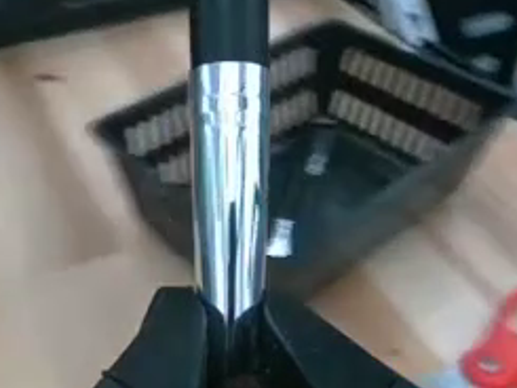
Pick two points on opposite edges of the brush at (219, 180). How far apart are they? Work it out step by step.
Real size ≈ 1.0 cm
Opposite edges: (193, 180), (266, 180)
Size in pixels = 266 − 193 = 73 px
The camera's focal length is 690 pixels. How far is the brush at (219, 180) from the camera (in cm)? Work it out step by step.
Depth = focal length × real size / size in pixels = 690 × 1.0 / 73 = 9.5 cm
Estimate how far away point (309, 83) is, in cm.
35.9
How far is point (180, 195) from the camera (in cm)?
26.2
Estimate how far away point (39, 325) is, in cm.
27.4
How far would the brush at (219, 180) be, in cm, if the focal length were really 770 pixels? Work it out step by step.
Depth = focal length × real size / size in pixels = 770 × 1.0 / 73 = 10.5 cm
